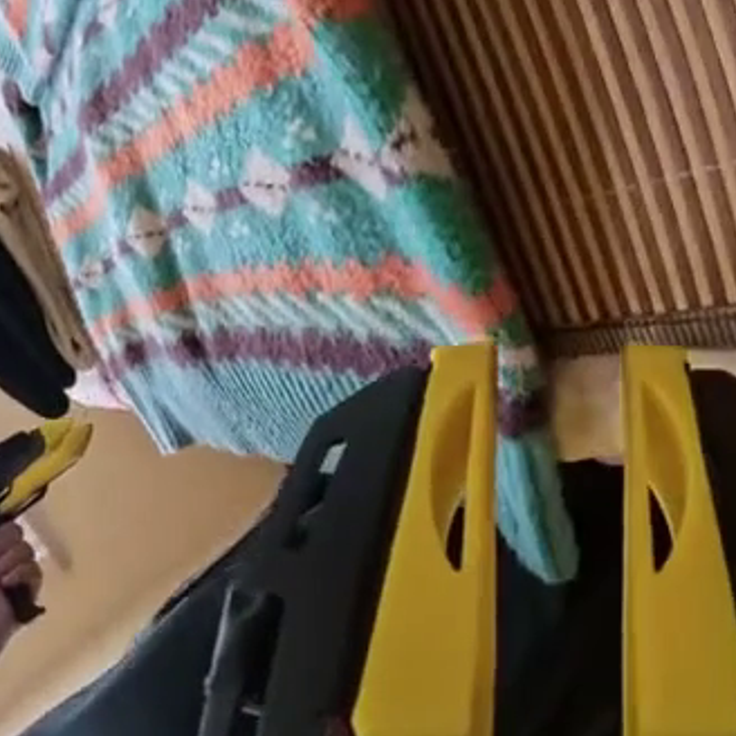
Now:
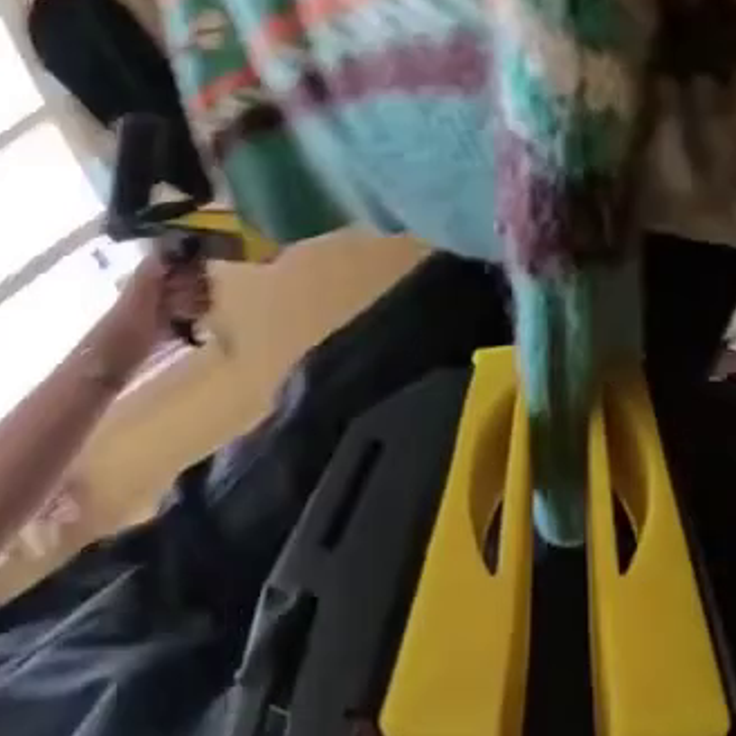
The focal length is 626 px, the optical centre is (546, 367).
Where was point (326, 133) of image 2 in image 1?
[202, 377]
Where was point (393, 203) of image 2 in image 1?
[254, 433]
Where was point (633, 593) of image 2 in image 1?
moved
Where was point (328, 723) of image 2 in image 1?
on the gripper
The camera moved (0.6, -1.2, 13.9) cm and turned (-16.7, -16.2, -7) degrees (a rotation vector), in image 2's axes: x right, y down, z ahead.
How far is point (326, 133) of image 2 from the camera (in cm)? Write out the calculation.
In image 1: (202, 377)
Lens distortion: too large to triangulate
Estimated depth ≈ 38.7 cm
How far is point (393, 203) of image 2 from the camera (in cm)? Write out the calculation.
In image 1: (254, 433)
Lens distortion: too large to triangulate
Estimated depth ≈ 37.8 cm
